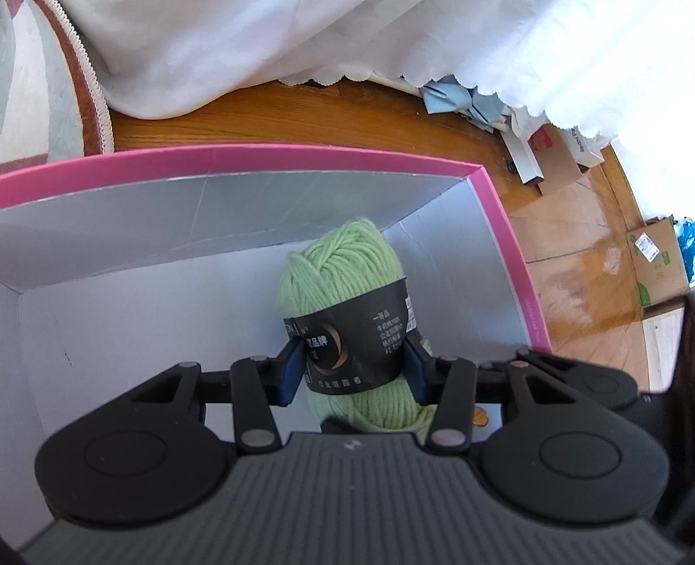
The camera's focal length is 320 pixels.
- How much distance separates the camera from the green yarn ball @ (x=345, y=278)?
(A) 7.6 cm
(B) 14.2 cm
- B
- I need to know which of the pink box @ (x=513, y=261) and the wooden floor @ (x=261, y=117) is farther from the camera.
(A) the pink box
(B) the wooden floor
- B
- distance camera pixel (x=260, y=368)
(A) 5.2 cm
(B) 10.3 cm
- B
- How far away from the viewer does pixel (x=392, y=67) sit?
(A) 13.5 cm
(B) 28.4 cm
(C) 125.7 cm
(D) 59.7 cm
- B
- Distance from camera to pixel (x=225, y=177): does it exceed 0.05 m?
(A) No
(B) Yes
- B
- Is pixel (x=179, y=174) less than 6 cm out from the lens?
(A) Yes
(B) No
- B
